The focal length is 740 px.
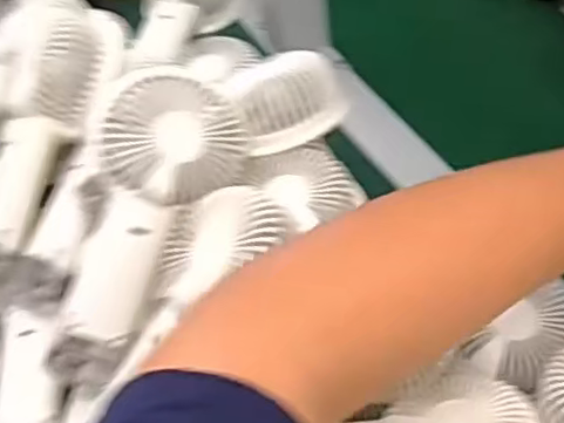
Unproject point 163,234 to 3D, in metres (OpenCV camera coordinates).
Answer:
(-0.067, 0.013, 0.425)

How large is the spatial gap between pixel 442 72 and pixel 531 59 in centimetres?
9.3

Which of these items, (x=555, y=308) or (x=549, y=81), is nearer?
(x=555, y=308)

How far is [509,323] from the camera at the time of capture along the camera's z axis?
1.432 feet

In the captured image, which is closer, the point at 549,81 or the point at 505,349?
the point at 505,349

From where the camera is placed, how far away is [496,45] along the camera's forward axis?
0.721 m

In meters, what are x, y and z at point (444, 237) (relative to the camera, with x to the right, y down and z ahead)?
(0.061, 0.010, 0.273)

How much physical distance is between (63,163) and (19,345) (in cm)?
12.0

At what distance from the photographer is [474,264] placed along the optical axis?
275 mm

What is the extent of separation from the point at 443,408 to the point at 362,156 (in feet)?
0.782

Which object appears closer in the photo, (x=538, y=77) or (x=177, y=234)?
(x=177, y=234)

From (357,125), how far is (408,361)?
325 millimetres

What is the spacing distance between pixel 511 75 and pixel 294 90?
339 millimetres

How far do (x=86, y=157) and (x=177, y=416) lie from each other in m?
0.303

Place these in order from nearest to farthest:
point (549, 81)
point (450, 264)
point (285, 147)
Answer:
point (450, 264) → point (285, 147) → point (549, 81)

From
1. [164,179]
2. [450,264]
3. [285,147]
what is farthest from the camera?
[285,147]

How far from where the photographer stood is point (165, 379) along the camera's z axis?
0.236 metres

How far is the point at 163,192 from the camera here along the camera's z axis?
422 mm

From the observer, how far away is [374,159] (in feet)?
1.829

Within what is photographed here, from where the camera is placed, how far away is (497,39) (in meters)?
0.718

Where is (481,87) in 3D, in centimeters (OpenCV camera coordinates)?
(20.6, -12.9, 75.2)

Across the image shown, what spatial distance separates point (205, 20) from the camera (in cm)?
65.3

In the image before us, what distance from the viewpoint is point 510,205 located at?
0.283 m
